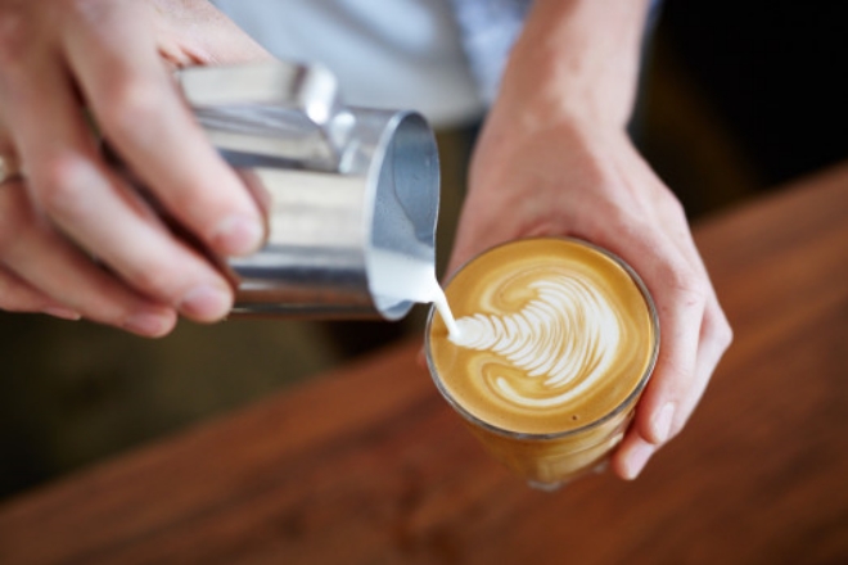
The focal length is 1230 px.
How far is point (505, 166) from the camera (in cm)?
59.7
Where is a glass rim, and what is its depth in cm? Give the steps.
Location: (563, 432)
Endpoints: (442, 396), (655, 313)
Apparent size = sqrt((655 - 442)**2 + (396 - 313)**2) = 229 px
Actual size ~ 9.0 cm
Distance from the camera = focal length * actual size / apparent size = 1230 * 9.0 / 229 = 48.3 cm
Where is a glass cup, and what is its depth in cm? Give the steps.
Location: (505, 371)
Endpoints: (546, 238), (546, 489)
Apparent size = 489 - 238 = 251 px
Actual size ~ 10.4 cm
Distance from the camera = focal length * actual size / apparent size = 1230 * 10.4 / 251 = 51.0 cm
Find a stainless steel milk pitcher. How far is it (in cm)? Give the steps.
Location: (321, 188)
Endpoints: (247, 67), (396, 319)
Apparent size = sqrt((396 - 247)**2 + (319 - 67)**2) = 293 px
Actual size ~ 9.3 cm
Distance from the camera = focal length * actual size / apparent size = 1230 * 9.3 / 293 = 39.0 cm
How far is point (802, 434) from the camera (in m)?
0.63
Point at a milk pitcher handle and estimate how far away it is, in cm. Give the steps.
Location: (271, 112)
Endpoints: (177, 81), (350, 134)
Apparent size = sqrt((350 - 177)**2 + (134 - 81)**2) = 181 px
Actual size ~ 5.6 cm
Distance from the camera = focal length * actual size / apparent size = 1230 * 5.6 / 181 = 38.1 cm
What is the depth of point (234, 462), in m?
0.66
